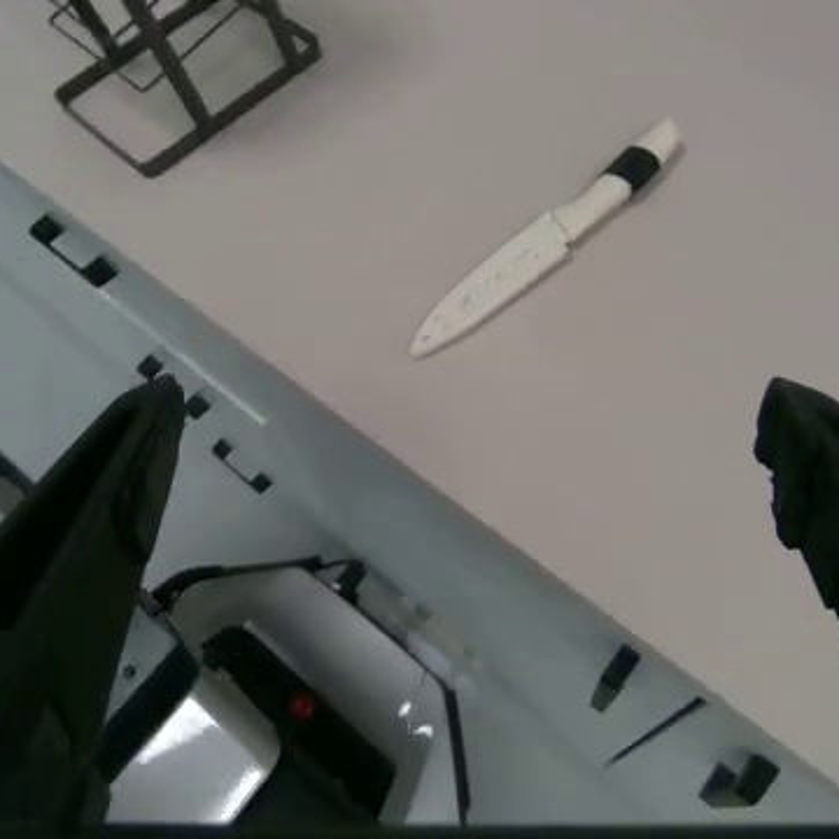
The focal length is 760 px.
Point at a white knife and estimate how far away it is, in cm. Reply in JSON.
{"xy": [537, 248], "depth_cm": 40.2}
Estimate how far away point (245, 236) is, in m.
0.447
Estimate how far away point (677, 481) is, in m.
0.346
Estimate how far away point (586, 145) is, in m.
0.428
